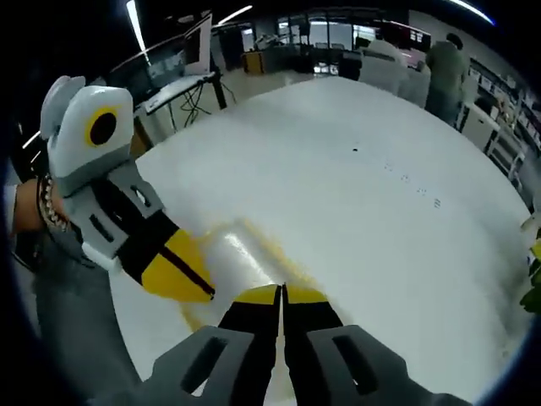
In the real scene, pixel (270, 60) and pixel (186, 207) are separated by 529.2 centimeters, point to point.
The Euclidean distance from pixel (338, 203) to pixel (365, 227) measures 5.9 centimeters.
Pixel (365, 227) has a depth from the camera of 24.1 centimeters.
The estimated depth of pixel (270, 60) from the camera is 375.0 centimeters.
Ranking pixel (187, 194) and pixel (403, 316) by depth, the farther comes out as pixel (187, 194).
